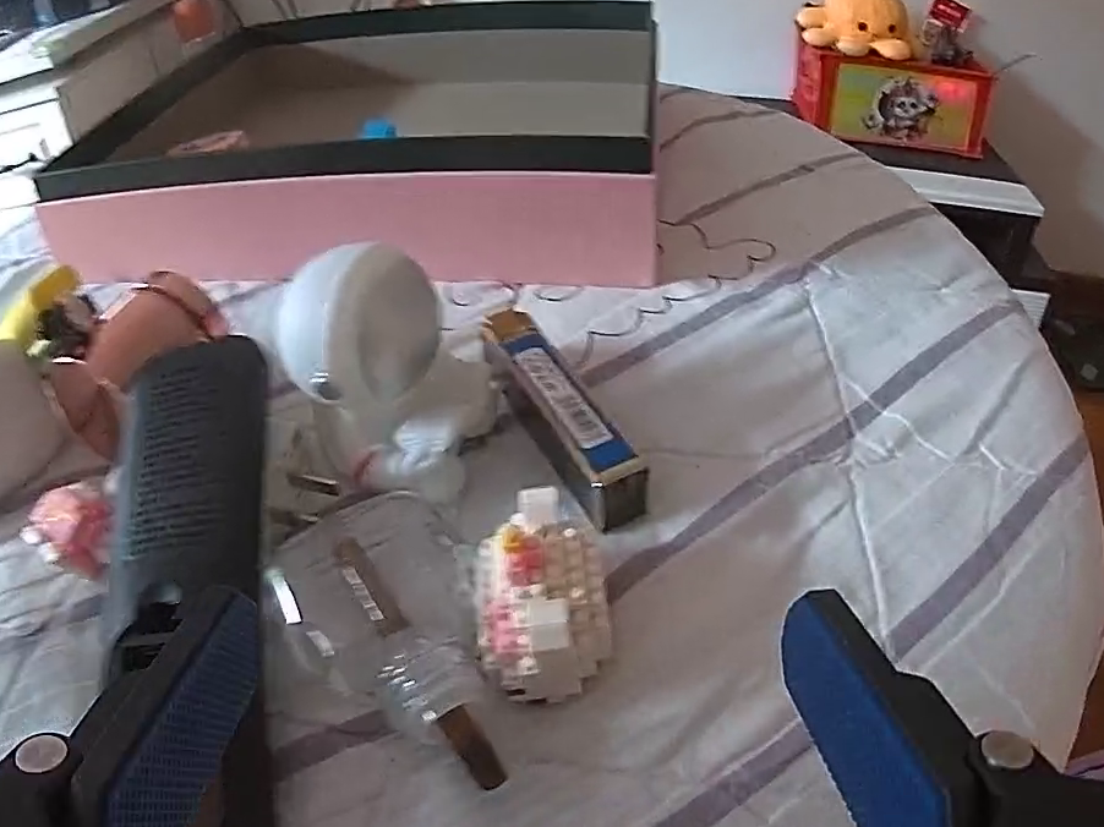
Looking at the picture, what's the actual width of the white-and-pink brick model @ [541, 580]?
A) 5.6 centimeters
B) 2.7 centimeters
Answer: B
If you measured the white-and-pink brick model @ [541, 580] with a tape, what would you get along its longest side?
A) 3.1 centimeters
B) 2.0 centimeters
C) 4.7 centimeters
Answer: C
